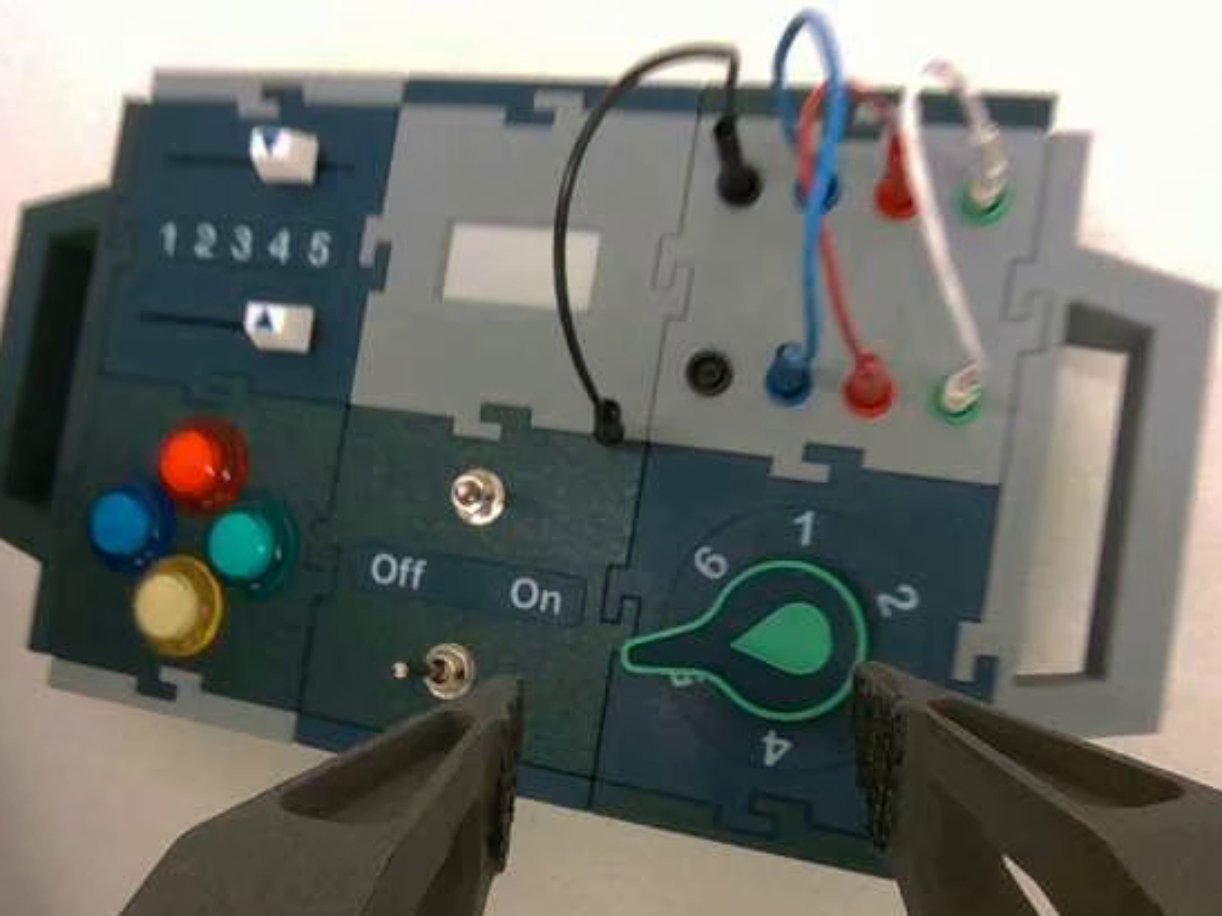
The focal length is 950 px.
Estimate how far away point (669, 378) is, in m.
0.278
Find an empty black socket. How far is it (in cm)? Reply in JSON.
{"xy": [713, 369], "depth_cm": 27.3}
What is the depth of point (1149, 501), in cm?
24.5
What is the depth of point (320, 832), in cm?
8.4
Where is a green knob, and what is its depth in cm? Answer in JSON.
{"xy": [767, 637], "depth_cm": 24.5}
